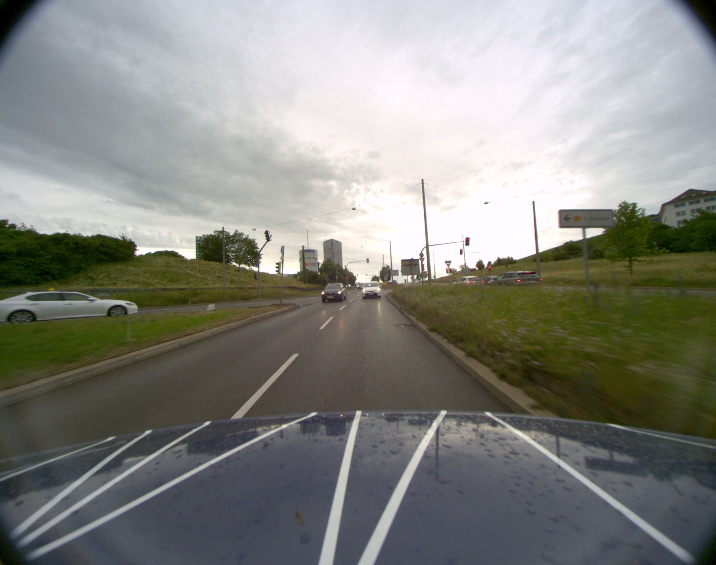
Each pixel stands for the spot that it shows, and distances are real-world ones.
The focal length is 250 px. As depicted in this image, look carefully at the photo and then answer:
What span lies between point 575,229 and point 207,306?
81.2 feet

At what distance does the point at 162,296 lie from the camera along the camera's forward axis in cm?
2244

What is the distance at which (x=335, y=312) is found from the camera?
46.3 ft

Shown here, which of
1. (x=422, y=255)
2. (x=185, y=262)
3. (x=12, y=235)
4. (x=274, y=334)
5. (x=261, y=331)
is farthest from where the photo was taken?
(x=185, y=262)

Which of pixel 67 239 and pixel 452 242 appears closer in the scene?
pixel 452 242

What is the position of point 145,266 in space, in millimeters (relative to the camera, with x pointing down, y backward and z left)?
(-2978, -40366, 34303)

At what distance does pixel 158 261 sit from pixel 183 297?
29.6m

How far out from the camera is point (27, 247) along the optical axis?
2853cm

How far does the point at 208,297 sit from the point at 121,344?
66.1 ft

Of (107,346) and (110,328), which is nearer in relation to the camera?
(107,346)

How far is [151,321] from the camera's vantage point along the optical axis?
35.9 feet

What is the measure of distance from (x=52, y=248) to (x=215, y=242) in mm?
29707

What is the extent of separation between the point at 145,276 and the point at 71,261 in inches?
293

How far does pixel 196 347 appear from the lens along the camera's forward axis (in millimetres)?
7107

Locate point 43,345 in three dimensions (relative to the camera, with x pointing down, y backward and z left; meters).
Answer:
(1.53, -6.41, 8.05)

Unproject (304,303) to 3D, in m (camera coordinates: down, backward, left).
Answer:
(1.57, -21.55, 4.72)

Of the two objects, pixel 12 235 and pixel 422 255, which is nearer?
pixel 422 255

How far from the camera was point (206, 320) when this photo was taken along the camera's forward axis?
36.4 ft

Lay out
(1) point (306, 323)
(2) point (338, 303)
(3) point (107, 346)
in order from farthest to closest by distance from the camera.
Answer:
(2) point (338, 303) > (1) point (306, 323) > (3) point (107, 346)

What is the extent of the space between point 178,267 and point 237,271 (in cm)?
1090

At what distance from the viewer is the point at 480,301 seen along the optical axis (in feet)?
28.9

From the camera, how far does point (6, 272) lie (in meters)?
26.3

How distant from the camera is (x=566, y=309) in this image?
6.70m
